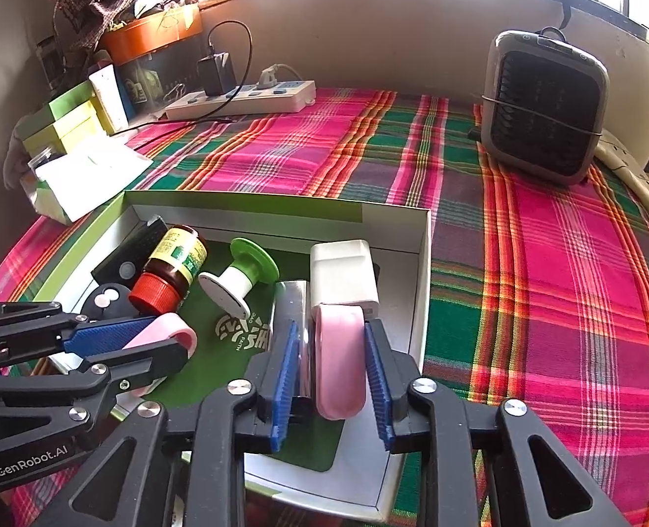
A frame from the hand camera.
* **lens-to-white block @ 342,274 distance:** 15.0 centimeters
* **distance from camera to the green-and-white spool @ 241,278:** 14.9 centimeters
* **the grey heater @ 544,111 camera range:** 18.3 centimeters
